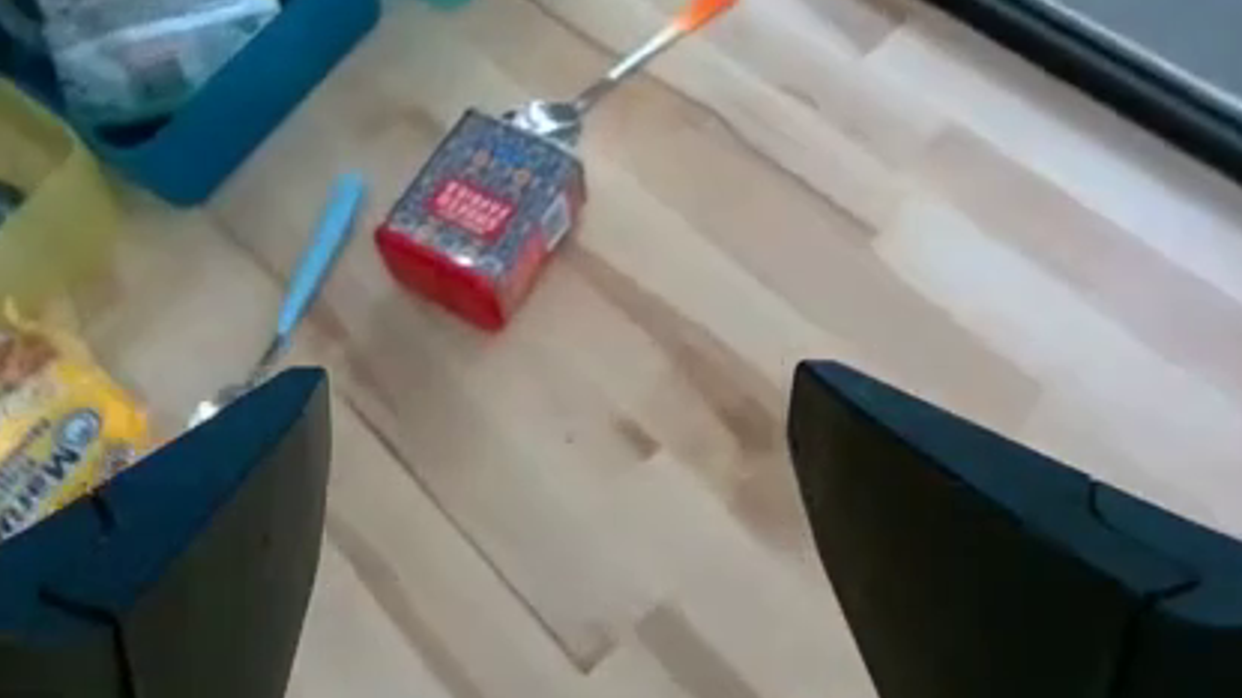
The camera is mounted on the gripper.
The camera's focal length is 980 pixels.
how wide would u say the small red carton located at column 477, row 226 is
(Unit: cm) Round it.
7 cm.

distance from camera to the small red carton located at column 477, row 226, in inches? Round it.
17 in.

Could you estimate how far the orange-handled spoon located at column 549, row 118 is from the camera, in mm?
496 mm.

